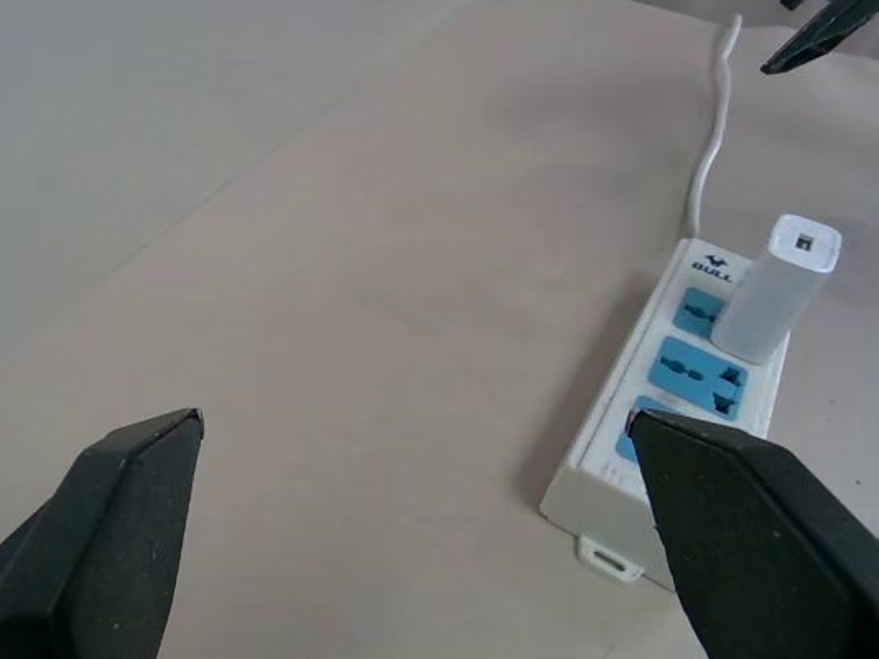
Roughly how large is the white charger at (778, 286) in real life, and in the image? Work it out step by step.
Physical size ≈ 5.6 cm
Opposite edges: (736, 356), (818, 223)
Size in the image = √((818 − 736)² + (356 − 223)²) = 156 px
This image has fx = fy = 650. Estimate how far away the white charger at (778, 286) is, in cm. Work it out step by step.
Distance from the camera = focal length × physical size ÷ size in the image = 650 × 5.6 ÷ 156 = 23.3 cm
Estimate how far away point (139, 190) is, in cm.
34.9
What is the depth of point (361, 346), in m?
0.285
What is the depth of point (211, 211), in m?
0.343
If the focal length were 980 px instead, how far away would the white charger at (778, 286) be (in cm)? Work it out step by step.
Distance from the camera = focal length × physical size ÷ size in the image = 980 × 5.6 ÷ 156 = 35.2 cm
